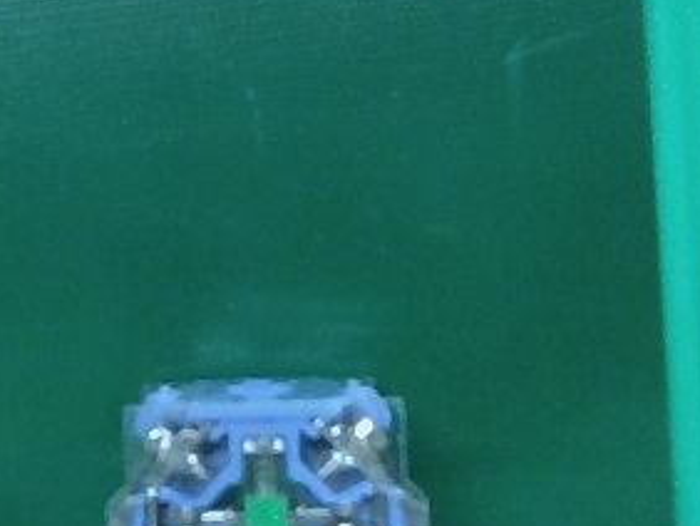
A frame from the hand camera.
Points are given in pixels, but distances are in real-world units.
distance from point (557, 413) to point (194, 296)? 0.053 m.
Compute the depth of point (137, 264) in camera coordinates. 0.156 m.
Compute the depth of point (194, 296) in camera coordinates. 0.157 m.
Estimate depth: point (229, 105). 0.156 m.
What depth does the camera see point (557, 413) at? 0.164 m.
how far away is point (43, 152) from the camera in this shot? 0.153 m.
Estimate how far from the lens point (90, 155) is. 0.154 m.
